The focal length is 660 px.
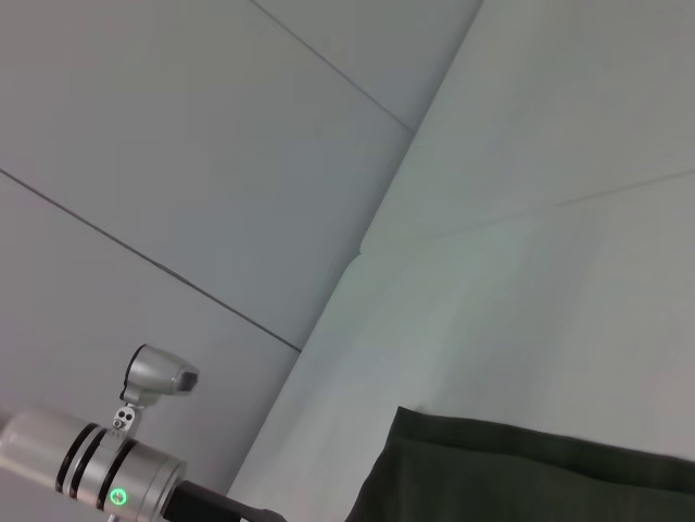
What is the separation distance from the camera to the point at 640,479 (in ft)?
1.18

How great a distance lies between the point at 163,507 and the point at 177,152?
0.54 m

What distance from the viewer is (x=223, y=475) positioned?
875 mm

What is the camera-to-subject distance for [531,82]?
77.5 centimetres

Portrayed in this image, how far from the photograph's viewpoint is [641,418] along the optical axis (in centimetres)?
38.9

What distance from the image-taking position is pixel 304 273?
94.5 centimetres

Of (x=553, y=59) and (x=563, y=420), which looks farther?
(x=553, y=59)

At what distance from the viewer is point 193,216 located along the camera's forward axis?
2.907ft

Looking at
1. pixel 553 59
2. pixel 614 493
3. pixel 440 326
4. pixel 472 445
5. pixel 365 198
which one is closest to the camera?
pixel 614 493

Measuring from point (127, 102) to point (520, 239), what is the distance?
1.799 ft

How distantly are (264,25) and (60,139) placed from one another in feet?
1.07

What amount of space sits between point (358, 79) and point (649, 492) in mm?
786

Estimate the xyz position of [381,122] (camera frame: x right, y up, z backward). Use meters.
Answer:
(0.043, 0.219, -1.020)

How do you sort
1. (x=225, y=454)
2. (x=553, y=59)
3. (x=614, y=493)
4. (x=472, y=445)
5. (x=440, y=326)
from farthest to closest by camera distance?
(x=225, y=454)
(x=553, y=59)
(x=440, y=326)
(x=472, y=445)
(x=614, y=493)

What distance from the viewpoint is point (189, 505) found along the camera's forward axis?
1.518 ft

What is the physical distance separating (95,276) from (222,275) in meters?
0.16

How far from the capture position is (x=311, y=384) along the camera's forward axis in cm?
82.9

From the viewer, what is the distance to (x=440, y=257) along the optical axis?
721 millimetres

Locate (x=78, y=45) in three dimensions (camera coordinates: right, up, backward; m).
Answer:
(-0.349, 0.277, -0.843)

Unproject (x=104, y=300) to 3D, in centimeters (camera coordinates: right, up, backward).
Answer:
(-31.3, -4.6, -83.2)

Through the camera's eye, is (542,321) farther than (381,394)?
No

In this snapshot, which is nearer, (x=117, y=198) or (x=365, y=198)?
(x=117, y=198)

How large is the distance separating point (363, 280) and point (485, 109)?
0.27 m
